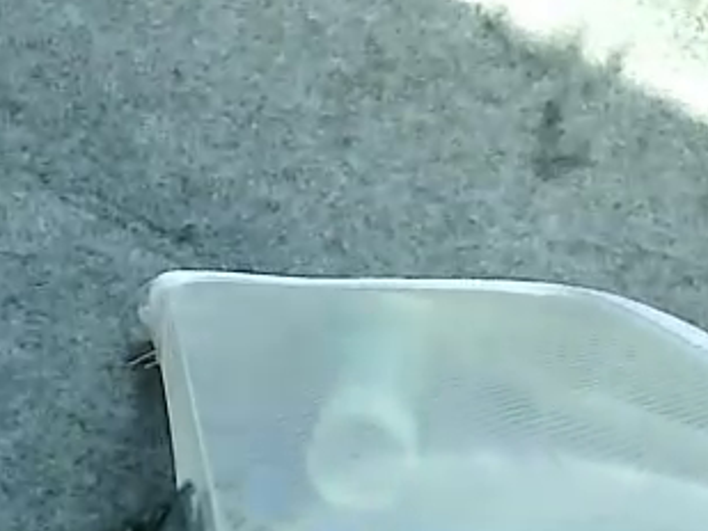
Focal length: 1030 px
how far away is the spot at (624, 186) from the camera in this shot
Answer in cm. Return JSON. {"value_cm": 32.2}
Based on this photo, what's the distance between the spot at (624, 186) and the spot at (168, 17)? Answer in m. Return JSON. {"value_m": 0.148}
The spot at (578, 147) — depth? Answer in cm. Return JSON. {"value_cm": 32.5}
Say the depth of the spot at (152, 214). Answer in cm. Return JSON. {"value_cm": 30.1}
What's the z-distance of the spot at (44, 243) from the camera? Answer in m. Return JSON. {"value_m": 0.294}
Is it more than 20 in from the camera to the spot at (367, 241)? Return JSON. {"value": false}
